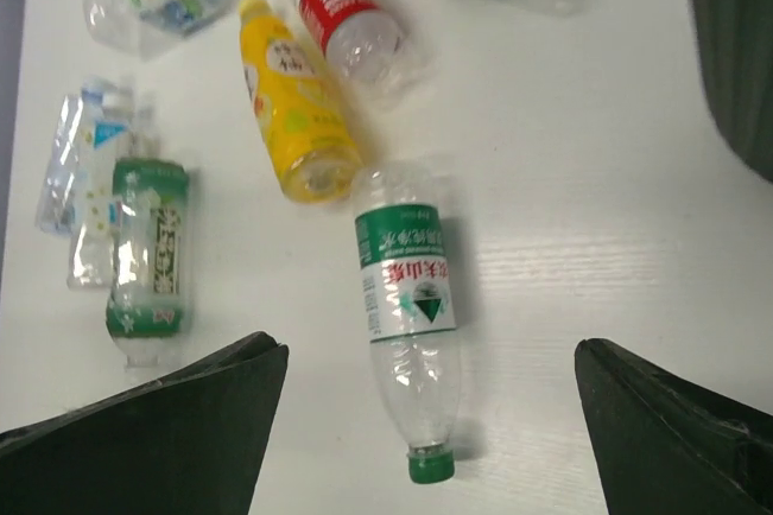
Tell me whether the jaws would still fall short of the yellow bottle once pushed 5 in along their axis. Write 1 for yes and 0 for no. 1
How much do the fingers need to go left or right to get in line with the yellow bottle (inches)? Digits only. Count right as positive. -3.8
